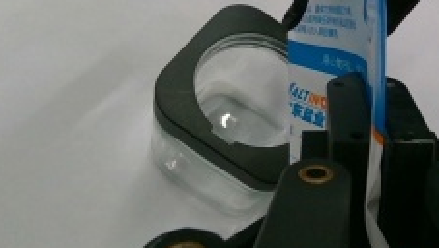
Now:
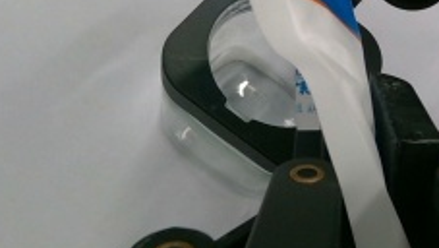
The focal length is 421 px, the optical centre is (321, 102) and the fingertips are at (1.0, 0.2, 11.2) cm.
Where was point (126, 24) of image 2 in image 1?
[116, 66]
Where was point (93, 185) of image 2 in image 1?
[90, 215]
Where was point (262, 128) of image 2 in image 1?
[248, 150]
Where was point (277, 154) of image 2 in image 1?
[264, 172]
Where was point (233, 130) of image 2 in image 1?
[221, 153]
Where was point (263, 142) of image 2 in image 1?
[250, 163]
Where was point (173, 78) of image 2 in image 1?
[164, 109]
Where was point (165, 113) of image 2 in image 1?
[156, 144]
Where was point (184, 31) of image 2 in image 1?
[173, 68]
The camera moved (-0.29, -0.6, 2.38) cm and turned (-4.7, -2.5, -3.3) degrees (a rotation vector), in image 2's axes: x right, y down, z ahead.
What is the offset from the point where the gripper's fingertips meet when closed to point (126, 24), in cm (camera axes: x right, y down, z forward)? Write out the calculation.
Match in image 1: (116, 66)
Lens distortion: small
Without the rotation = (116, 66) rotated by (4.7, 2.5, 3.3) degrees = (139, 21)
Shift in x = 139 - 126 = 13 px
Pixels from centre = 139 - 321 = -182 px
Depth = (focal length × move right - pixels from centre × move ahead) / shift = (421 × (-0.29) - (-182) × 2.38) / 13 = (-122.09 - (-433.16)) / 13 = 311.07 / 13 = 23.9 cm
Right of the camera = (x - centre x) × depth / focal length = (126 - 321) × 23.9 / 421 = -11.1 cm
Down from the camera = (y - centre y) × depth / focal length = (24 - 102) × 23.9 / 421 = -4.4 cm
From the fingertips = (right, down, depth) - fingertips = (-11.1, -4.4, 23.9) - (1.0, 0.2, 11.2) = (-12.1, -4.6, 12.7) cm
Is that point where the fingertips would close? no
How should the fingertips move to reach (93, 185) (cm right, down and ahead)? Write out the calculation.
Match in image 1: (90, 215)
Lens distortion: small
Without the rotation = (90, 215) rotated by (4.7, 2.5, 3.3) degrees = (112, 164)
Shift in y = 164 - 185 = -21 px
Pixels from centre = 164 - 102 = 62 px
Depth = (focal length × move down - pixels from centre × move ahead) / shift = (421 × (-0.6) - 62 × 2.38) / (-21) = (-252.6 - 147.56) / (-21) = -400.16 / (-21) = 19.1 cm
Right of the camera = (x - centre x) × depth / focal length = (93 - 321) × 19.1 / 421 = -10.3 cm
Down from the camera = (y - centre y) × depth / focal length = (185 - 102) × 19.1 / 421 = 3.8 cm
From the fingertips = (right, down, depth) - fingertips = (-10.3, 3.8, 19.1) - (1.0, 0.2, 11.2) = (-11.3, 3.6, 7.9) cm
Is that point where the fingertips would close? no
